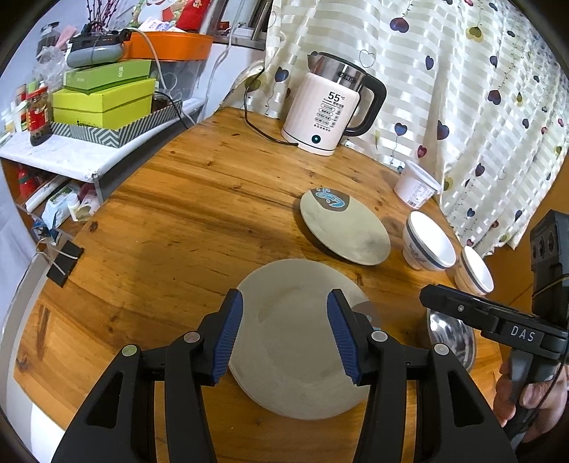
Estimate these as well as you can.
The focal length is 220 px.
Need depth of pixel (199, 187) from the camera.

27.7 centimetres, roughly.

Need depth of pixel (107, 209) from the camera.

20.0 centimetres, roughly.

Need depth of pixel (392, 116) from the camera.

55.4 centimetres, roughly.

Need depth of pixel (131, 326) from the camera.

14.0 centimetres, roughly.

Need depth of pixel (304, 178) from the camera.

38.1 centimetres, roughly.

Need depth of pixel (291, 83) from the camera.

49.8 centimetres, roughly.

